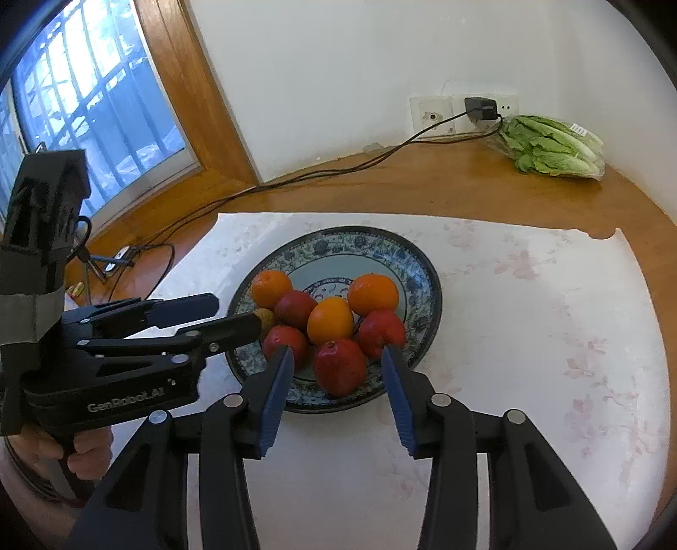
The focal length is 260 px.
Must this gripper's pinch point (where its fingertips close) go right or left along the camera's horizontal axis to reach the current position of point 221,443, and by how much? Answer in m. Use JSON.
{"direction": "left", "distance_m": 0.034}

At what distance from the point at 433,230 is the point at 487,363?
0.495 feet

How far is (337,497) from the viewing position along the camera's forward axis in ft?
0.378

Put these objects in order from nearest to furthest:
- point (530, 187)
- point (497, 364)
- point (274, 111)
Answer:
point (497, 364), point (530, 187), point (274, 111)

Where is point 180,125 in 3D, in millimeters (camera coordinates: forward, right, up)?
(372, -315, 317)

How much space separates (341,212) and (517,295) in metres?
0.236

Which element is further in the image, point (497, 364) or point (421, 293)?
point (421, 293)

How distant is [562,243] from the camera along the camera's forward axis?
0.189m

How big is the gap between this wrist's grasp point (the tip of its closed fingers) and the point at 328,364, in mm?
20

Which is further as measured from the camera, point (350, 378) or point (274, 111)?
point (274, 111)

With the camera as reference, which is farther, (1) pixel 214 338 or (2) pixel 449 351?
(2) pixel 449 351

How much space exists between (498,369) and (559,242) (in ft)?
0.526

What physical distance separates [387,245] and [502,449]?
19.2 cm

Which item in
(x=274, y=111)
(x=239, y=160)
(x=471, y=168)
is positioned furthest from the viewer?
(x=239, y=160)

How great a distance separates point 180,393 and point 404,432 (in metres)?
0.085

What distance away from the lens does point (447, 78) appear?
0.358m

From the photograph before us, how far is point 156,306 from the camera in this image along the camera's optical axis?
0.148 m

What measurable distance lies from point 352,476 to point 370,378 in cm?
6.4

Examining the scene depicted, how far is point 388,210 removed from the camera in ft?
1.011

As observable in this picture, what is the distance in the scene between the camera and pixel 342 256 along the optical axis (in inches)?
9.63

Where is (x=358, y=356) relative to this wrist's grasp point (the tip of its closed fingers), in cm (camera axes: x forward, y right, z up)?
(1.9, 1.0, -0.5)

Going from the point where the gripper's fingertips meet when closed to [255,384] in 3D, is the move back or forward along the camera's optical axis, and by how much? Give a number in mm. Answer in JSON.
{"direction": "back", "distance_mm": 43}

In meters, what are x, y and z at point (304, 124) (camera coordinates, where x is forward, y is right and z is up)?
(0.422, -0.067, 0.303)

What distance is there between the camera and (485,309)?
0.573 feet

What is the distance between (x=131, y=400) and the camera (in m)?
0.066

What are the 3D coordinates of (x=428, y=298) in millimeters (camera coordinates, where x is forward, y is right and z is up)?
(180, 64, -9)

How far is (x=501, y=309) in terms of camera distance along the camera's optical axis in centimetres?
17.0
